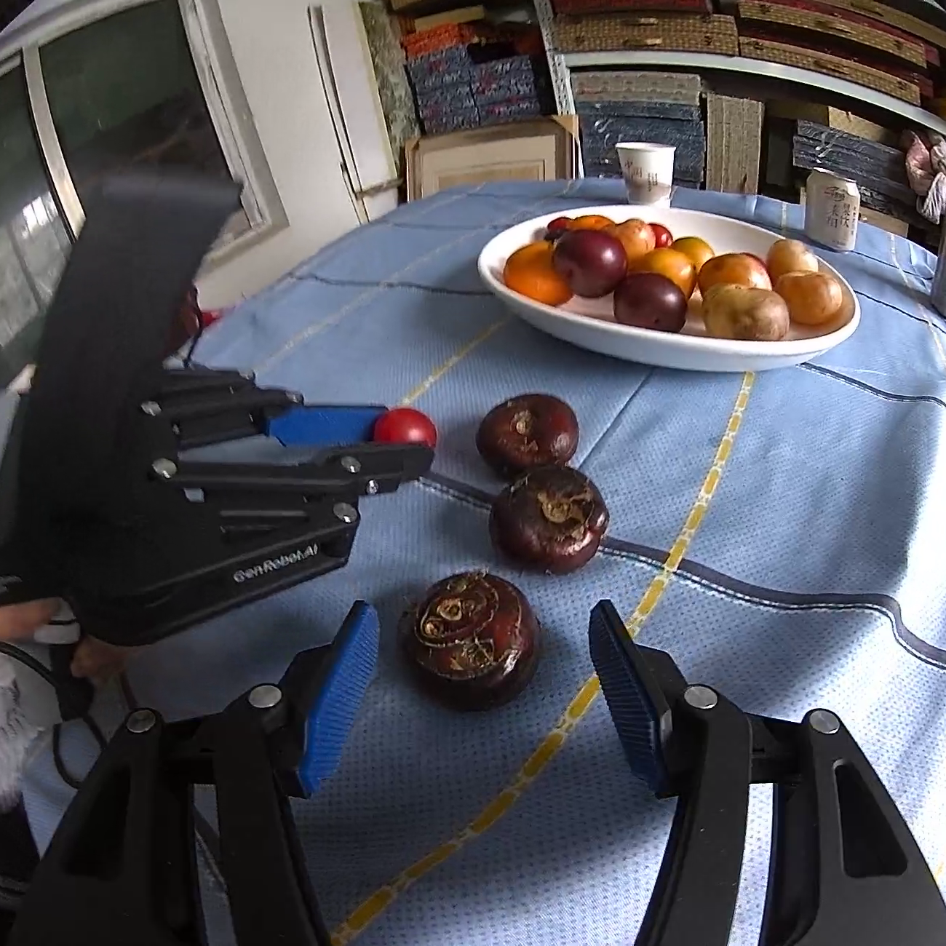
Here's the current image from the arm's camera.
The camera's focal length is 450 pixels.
1. If a radar at the camera scanned the scene, which of the white paper cup seen at (646, 165) or the dark wrinkled fruit seen at (468, 642) would give the longer echo delay?
The white paper cup.
2. If a robot asked for the item further right, in the camera's view, chose wrongly, which did it take, the dark wrinkled fruit seen at (468, 642) or the white paper cup seen at (646, 165)?
The dark wrinkled fruit.
3. To grab the white paper cup seen at (646, 165) from the side while staying clear of the dark wrinkled fruit seen at (468, 642), approach from its left or right side, camera's view?
Right.
4. Moving straight at a fixed speed, which of the dark wrinkled fruit seen at (468, 642) or the white paper cup seen at (646, 165) would take the camera more seconds to touch?
The white paper cup.
